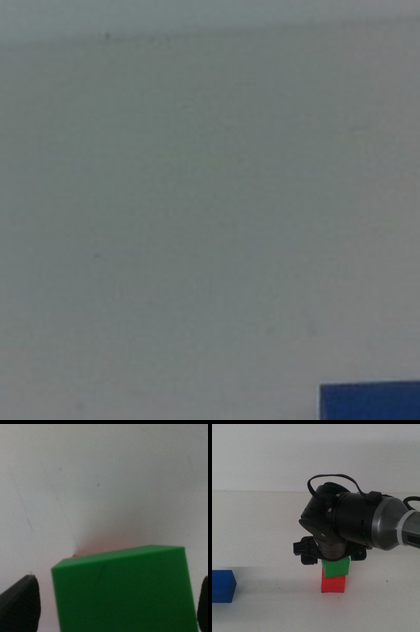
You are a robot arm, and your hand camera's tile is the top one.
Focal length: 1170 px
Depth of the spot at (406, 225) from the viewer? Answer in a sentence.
The spot at (406, 225) sits about 18.3 in away.
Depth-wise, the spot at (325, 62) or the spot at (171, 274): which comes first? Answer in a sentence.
It looks like the spot at (171, 274) is nearer.
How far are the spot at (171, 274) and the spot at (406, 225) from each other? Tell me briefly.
Straight line: 3.7 in.
